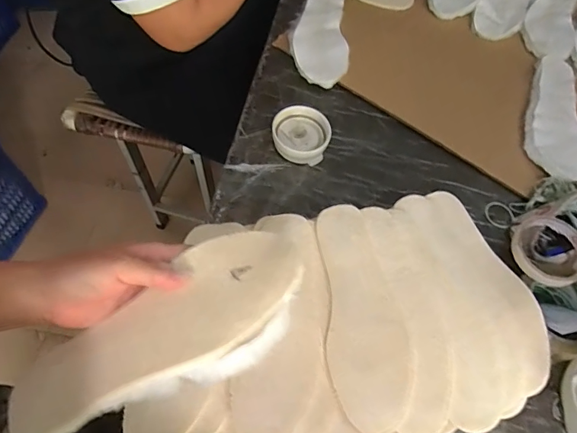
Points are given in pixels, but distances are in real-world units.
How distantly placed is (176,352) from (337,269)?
226 millimetres

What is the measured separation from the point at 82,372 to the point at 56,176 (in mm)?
1332

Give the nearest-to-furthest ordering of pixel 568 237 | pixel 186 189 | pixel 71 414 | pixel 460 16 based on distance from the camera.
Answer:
pixel 71 414 → pixel 568 237 → pixel 460 16 → pixel 186 189

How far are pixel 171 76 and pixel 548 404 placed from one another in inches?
29.93

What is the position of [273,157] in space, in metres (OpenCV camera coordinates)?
(-0.022, -0.088, 0.638)

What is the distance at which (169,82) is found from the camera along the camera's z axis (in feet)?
2.643

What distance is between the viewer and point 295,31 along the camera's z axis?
2.352 feet

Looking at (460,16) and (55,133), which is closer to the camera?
(460,16)

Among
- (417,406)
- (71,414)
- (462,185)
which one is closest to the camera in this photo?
(71,414)

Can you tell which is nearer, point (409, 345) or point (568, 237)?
point (409, 345)

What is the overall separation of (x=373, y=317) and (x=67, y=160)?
134.0 centimetres

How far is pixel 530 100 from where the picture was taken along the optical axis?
686mm

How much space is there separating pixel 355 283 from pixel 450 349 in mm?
119

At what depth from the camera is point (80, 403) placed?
1.062ft

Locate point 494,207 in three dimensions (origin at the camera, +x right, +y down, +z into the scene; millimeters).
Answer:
(299, -13, 617)

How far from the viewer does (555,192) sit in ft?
2.007

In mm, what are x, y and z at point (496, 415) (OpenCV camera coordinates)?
(206, 197, 424)

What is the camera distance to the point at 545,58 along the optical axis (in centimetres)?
73.6

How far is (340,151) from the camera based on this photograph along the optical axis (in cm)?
63.9

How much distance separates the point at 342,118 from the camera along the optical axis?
0.682 metres

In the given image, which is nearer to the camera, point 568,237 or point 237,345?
point 237,345

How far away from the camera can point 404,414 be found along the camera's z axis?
420 mm

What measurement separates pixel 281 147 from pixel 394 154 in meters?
0.173
